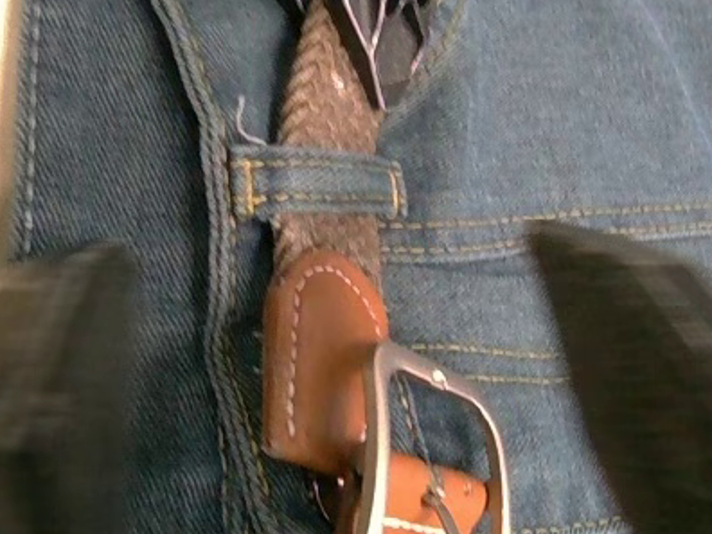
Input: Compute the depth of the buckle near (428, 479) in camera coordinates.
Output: About 4.6 inches.
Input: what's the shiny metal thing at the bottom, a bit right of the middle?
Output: a silver belt buckle
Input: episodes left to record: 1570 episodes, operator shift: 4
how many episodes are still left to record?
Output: 1570 episodes
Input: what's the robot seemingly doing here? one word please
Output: threading
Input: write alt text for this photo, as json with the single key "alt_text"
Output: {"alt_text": "close-up of a braided belt with brown leather ends and a silver buckle passing through a belt loop on blue jeans"}
